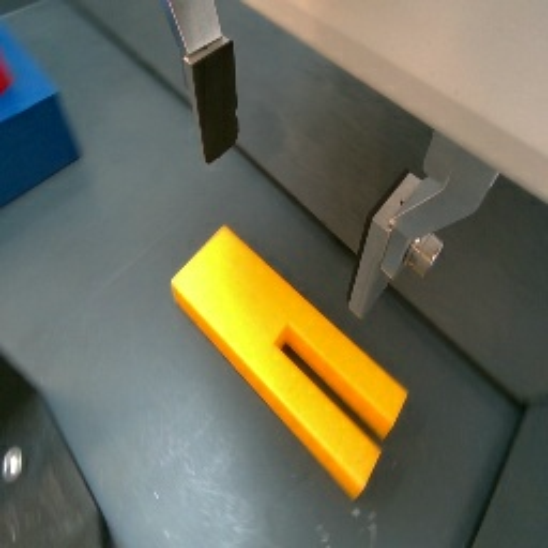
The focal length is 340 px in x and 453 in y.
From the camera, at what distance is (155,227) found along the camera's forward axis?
273mm

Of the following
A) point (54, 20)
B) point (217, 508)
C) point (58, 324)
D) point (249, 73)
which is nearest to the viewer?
point (217, 508)

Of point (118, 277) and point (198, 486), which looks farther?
point (118, 277)

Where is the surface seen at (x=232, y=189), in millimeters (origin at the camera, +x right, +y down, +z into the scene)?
(-31, -56, 295)

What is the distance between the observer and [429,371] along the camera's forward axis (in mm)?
220

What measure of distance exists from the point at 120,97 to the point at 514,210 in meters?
0.363

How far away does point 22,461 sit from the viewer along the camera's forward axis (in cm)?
18.3

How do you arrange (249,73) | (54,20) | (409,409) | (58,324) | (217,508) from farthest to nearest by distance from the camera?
(54,20), (249,73), (58,324), (409,409), (217,508)

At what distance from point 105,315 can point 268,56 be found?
209 mm

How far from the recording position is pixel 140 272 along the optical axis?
0.828ft

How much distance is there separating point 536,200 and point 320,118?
0.490 feet

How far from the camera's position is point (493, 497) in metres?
0.177

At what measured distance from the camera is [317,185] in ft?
0.883

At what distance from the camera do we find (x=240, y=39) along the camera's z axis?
12.04 inches

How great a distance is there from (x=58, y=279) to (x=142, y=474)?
133mm

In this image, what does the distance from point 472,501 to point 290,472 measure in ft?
0.336

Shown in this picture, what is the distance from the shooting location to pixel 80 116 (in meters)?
0.340

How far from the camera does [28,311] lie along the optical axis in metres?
0.235

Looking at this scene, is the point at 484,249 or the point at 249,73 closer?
the point at 484,249

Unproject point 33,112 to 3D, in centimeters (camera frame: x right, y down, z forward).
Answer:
(-18.9, -9.8, 26.7)

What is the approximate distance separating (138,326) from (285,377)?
4.27 inches

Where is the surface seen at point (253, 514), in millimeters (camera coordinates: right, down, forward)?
(-8, 99, 181)

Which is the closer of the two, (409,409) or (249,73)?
(409,409)
